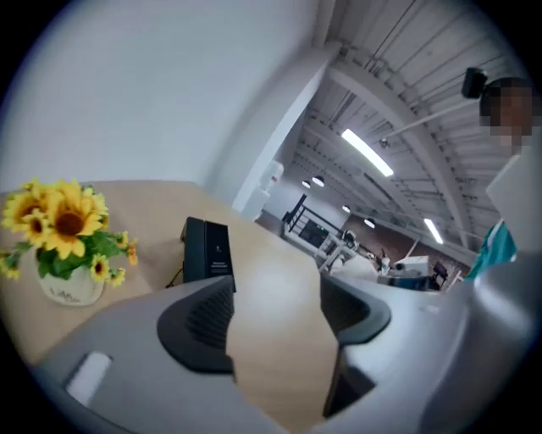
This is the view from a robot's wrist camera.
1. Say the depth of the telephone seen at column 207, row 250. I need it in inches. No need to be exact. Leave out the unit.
10
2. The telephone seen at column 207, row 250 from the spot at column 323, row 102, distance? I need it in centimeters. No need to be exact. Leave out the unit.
275
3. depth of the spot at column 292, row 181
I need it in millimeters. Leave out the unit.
4326
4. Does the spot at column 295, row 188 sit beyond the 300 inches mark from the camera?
no
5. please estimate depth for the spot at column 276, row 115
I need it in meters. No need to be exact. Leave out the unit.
0.84
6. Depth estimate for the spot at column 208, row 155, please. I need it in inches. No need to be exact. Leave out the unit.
29
